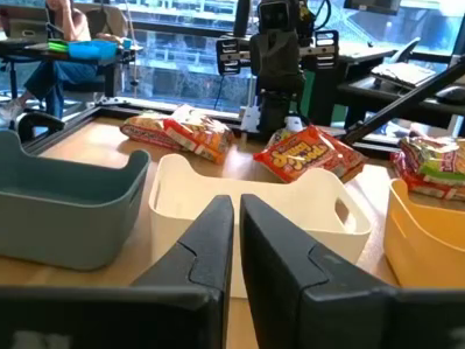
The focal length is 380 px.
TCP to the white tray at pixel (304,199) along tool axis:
29.2 centimeters
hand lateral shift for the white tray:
right by 11.2 centimeters
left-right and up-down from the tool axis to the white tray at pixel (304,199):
right by 11.2 centimeters, down by 15.4 centimeters
